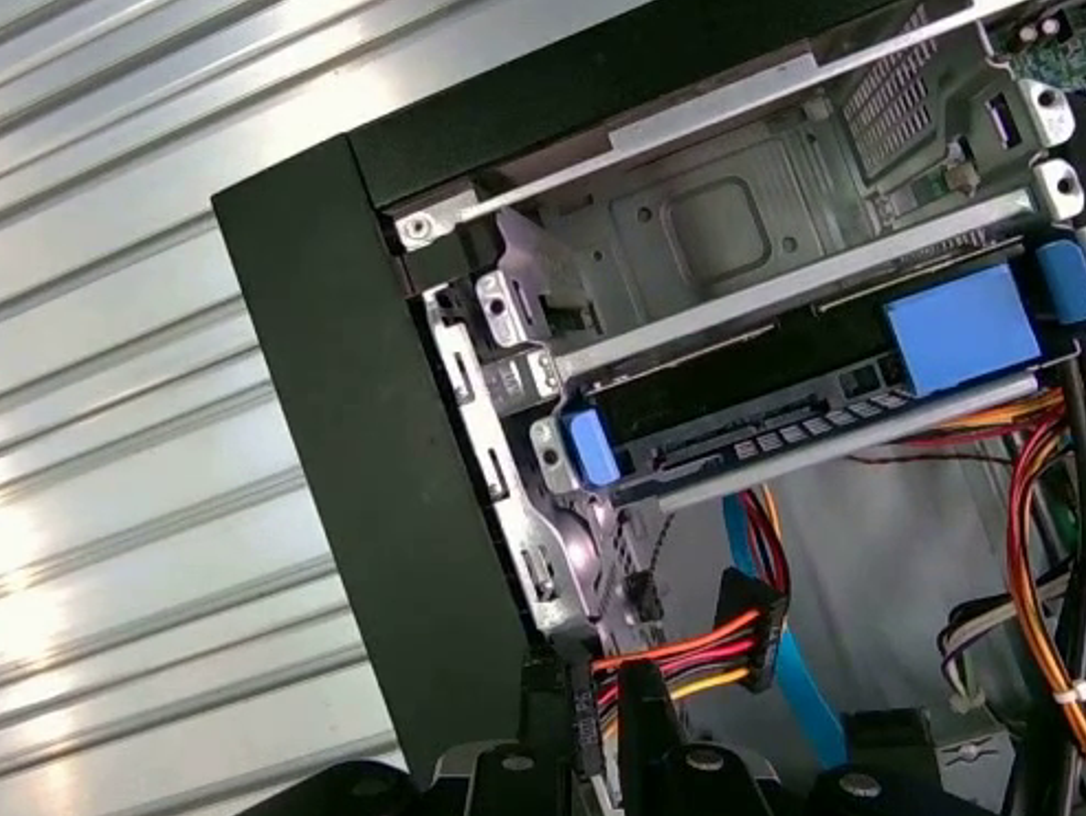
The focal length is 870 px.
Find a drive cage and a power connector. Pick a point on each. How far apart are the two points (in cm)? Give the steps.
Drive cage: at (713, 218), depth ≈ 34.3 cm
Power connector: at (746, 621), depth ≈ 18.9 cm
Gap across the image ≈ 10.9 cm
Depth gap = 34.3 − 18.9 = 15.4 cm
Distance = √(gap across the image² + depth gap²) = √(10.9² + 15.4²) = 18.9 cm
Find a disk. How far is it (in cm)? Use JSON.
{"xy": [823, 386], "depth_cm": 19.1}
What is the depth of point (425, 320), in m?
0.191
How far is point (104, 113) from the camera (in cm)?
38.8
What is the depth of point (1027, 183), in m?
0.182
